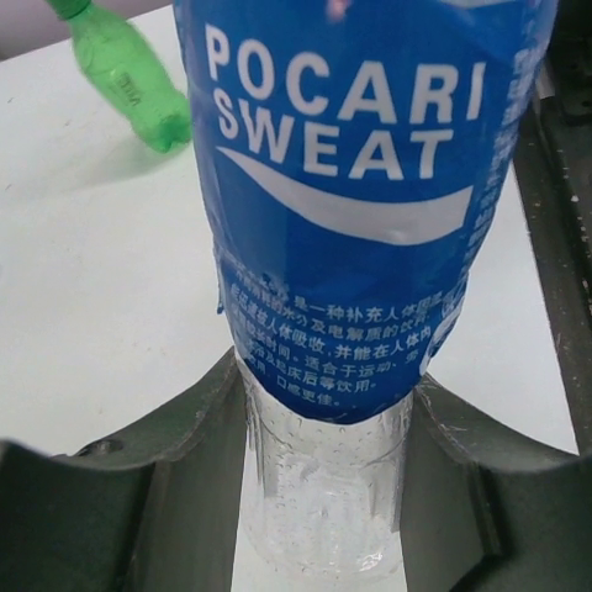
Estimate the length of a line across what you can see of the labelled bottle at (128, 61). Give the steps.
Real size ≈ 5.8 cm
Edge pixels: (98, 89), (148, 44)
Apparent size = √((148 − 98)² + (89 − 44)²) = 67 px
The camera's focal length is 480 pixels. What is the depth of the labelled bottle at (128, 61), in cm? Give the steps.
Distance = focal length × real size ÷ apparent size = 480 × 5.8 ÷ 67 = 41.6 cm
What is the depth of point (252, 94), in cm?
6.2
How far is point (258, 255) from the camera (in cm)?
7.8
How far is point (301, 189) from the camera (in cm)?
6.7
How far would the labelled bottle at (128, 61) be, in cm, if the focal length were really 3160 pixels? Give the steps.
Distance = focal length × real size ÷ apparent size = 3160 × 5.8 ÷ 67 = 273.6 cm
